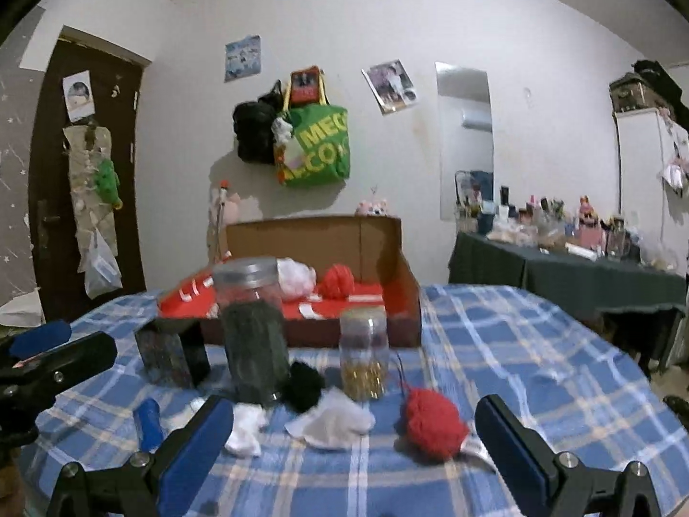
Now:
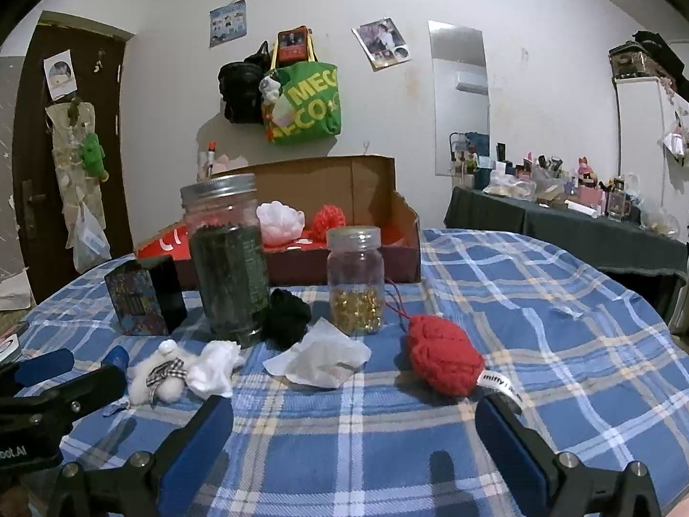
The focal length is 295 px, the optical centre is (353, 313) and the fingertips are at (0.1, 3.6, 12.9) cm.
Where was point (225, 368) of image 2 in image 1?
[253, 430]
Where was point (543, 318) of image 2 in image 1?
[527, 385]
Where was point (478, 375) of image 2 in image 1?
[461, 442]
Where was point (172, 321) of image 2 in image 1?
[197, 375]
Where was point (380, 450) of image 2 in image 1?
[381, 500]
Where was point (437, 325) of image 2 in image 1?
[430, 401]
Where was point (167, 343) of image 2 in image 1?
[197, 400]
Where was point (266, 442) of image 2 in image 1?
[290, 492]
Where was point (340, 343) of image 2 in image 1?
[349, 412]
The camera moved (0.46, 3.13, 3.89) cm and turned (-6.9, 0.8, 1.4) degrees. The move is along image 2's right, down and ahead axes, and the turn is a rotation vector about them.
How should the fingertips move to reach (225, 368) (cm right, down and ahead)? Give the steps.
Same point in image 1: (253, 430)
Lens distortion: noticeable, but triangulation still works here
Corrected for the turn = (253, 430) rotated by (6.9, -0.8, -1.4) degrees = (255, 393)
Disparity in x = 255 - 225 = 30 px
Pixels from centre = 255 - 353 = -98 px
Depth = (focal length · move right - pixels from centre · move ahead) / disparity = (295 · 0.46 - (-98) · 3.89) / 30 = (135.7 - (-381.22)) / 30 = 516.92 / 30 = 17.2 cm
Right of the camera ≈ -8.1 cm
Down from the camera ≈ 3.5 cm
From the fingertips = (right, down, depth) - fingertips = (-8.1, 3.5, 17.2) - (0.1, 3.6, 12.9) = (-8.2, -0.1, 4.3) cm
Between the fingers? no
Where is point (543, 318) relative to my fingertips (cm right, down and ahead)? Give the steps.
Same point in image 1: (527, 385)
Lens distortion: too large to triangulate
Estimated depth ≈ 21.6 cm
Right of the camera ≈ 16.5 cm
Down from the camera ≈ 0.5 cm
From the fingertips = (right, down, depth) - fingertips = (16.5, 0.5, 21.6) - (0.1, 3.6, 12.9) = (16.4, -3.1, 8.7) cm
Between the fingers? no
